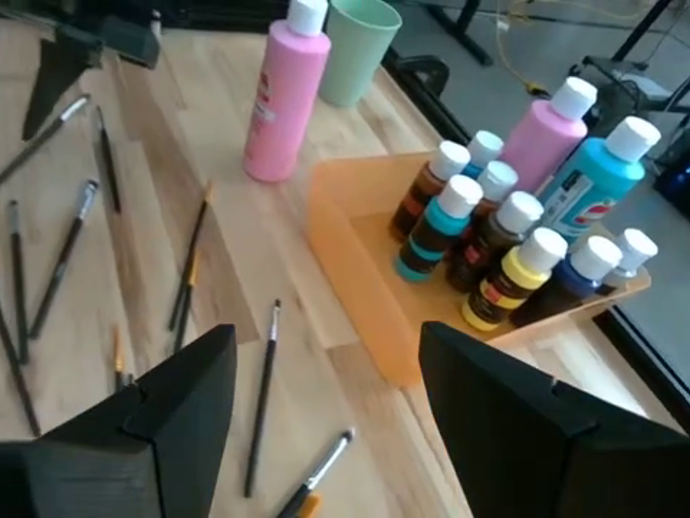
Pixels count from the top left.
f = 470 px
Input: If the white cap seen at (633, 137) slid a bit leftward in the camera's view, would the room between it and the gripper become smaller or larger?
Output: smaller
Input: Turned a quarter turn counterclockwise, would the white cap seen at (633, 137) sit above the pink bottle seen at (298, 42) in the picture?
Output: yes
